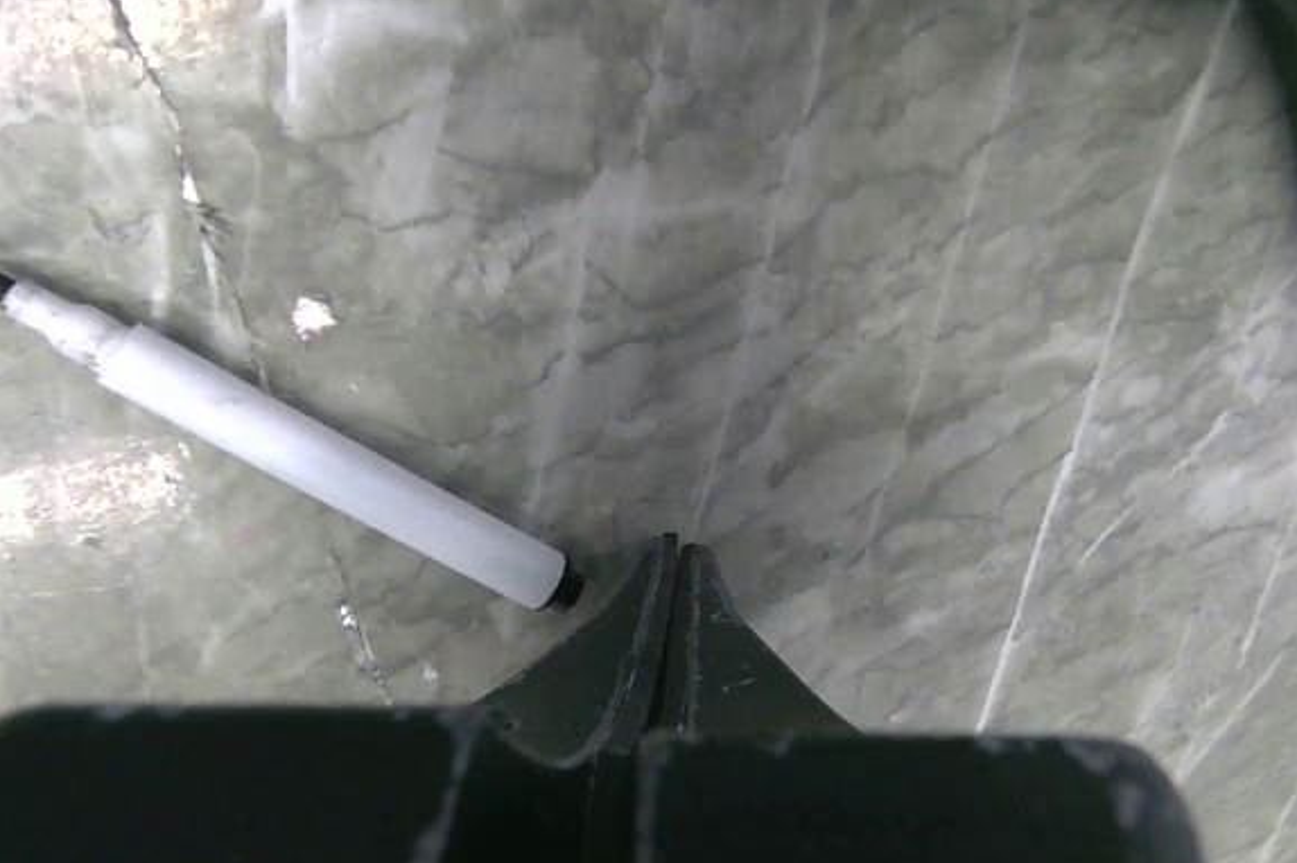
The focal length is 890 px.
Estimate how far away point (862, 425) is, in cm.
15.8
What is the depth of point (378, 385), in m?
0.127
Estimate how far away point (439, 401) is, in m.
0.131
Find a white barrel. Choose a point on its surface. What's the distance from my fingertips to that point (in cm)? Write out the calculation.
Where the fingertips would meet: at (682, 562), depth ≈ 14.9 cm
White barrel: at (150, 371), depth ≈ 11.1 cm
Forward = object depth - fingertip depth = 11.1 - 14.9 = -3.8 cm
Right of the fingertips ≈ -6.6 cm
Down from the fingertips ≈ -2.9 cm
Distance = sqrt(forward^2 + right^2 + down^2) = sqrt((-3.8)^2 + (-6.6)^2 + (-2.9)^2) = 8.1 cm
